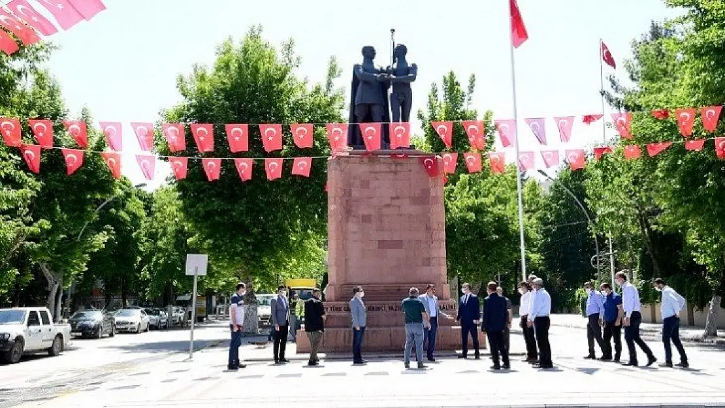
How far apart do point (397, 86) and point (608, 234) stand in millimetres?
16530

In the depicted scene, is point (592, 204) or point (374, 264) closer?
point (374, 264)

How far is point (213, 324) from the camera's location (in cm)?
5994

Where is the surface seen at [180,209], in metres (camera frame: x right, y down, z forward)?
(-7.77, 0.22, 30.59)

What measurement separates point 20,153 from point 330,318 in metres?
17.8

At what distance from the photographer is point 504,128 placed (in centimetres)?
2105

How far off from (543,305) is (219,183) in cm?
1873

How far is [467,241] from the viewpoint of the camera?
38.4 meters

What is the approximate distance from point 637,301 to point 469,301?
3734mm

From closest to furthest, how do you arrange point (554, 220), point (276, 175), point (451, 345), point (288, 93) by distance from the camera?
1. point (451, 345)
2. point (276, 175)
3. point (288, 93)
4. point (554, 220)

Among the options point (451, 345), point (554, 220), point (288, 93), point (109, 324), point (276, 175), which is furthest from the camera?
point (554, 220)

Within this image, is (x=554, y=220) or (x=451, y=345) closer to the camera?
(x=451, y=345)

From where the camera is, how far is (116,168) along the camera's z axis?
2177cm

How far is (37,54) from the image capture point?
83.9 feet

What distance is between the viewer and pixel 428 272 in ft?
64.1

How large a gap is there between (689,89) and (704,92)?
2.43 ft

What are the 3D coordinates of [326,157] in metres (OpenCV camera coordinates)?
(-1.51, -1.96, 30.31)

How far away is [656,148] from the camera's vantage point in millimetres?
21109

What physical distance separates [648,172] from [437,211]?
11.2m

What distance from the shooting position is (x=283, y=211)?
31094 millimetres

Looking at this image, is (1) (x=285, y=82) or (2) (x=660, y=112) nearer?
(2) (x=660, y=112)

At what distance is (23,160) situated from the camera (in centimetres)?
2952

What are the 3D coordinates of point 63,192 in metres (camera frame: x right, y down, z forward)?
(-12.54, -0.49, 30.06)
